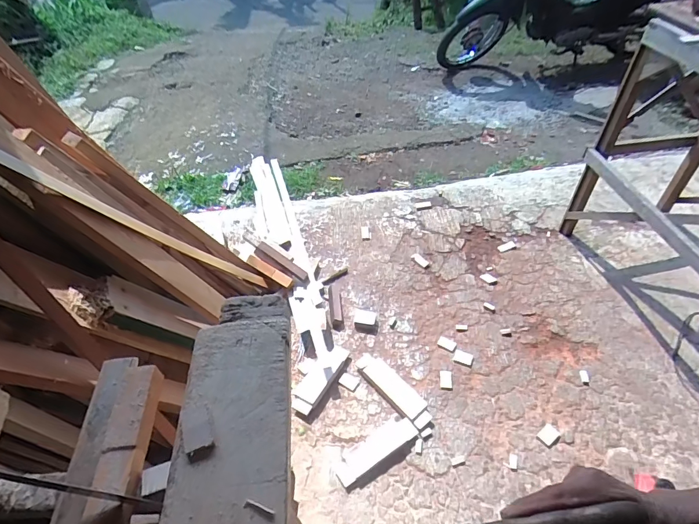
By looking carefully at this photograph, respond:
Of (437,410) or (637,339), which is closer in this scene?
(437,410)

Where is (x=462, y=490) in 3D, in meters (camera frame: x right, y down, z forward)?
(0.296, 0.600, 1.073)

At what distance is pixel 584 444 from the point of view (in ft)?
3.719

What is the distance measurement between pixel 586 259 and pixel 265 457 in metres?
1.500

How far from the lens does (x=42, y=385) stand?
786 millimetres

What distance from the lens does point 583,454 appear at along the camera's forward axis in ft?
3.664

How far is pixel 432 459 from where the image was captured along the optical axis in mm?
1123

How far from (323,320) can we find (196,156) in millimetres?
1497

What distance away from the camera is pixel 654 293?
4.736 ft

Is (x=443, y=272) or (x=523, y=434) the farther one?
(x=443, y=272)

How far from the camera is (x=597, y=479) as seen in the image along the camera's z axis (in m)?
0.346

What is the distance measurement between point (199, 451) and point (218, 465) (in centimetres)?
2.8

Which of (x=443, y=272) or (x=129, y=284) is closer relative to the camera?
(x=129, y=284)

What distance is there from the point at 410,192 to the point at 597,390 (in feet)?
3.625

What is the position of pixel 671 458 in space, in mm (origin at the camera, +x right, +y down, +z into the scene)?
(859, 523, 1091)

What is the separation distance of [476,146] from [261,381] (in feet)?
6.812

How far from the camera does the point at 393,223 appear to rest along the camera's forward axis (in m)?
1.762

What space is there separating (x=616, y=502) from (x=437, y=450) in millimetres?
878

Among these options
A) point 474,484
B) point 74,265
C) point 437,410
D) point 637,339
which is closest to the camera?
point 74,265

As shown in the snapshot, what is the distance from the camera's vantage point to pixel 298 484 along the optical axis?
1100 mm

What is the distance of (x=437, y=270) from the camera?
5.180ft

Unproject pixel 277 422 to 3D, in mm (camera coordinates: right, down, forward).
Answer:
(-90, 201, 510)

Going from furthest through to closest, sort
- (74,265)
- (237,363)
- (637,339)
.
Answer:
(637,339) > (74,265) > (237,363)
